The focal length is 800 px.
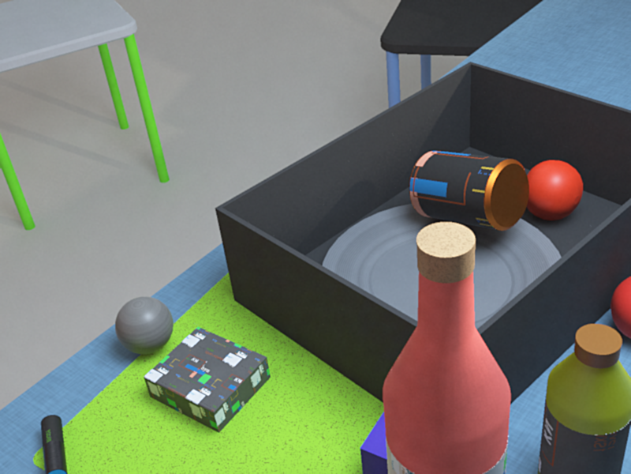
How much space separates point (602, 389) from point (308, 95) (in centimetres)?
212.2

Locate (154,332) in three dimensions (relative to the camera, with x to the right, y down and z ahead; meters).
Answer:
(-0.154, 0.092, 0.772)

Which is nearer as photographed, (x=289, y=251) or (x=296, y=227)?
(x=289, y=251)

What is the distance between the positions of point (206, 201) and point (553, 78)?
1.16 m

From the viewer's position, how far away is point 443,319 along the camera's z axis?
1.407 feet

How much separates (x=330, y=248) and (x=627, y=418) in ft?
1.29

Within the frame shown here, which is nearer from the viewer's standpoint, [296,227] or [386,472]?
[386,472]

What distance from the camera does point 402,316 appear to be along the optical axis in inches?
25.02

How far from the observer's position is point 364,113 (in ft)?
8.05

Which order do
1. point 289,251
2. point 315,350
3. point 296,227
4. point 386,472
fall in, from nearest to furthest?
point 386,472
point 289,251
point 315,350
point 296,227

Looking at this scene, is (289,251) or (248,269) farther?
(248,269)

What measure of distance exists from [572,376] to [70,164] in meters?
2.06

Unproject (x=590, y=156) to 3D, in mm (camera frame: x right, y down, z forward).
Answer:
(314, -91, 918)

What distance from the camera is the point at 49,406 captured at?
2.497 ft

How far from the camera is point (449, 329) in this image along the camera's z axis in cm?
43.2

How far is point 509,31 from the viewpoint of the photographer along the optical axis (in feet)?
4.39

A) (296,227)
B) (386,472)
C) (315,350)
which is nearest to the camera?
(386,472)

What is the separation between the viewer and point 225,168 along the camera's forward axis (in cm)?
227.4

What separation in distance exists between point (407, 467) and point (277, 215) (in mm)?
406

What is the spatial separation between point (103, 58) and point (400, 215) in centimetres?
170.7

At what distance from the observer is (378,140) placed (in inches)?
36.02

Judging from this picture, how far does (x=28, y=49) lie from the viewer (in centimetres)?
190.9

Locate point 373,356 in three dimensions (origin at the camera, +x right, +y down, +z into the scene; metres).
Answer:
(0.050, 0.103, 0.696)
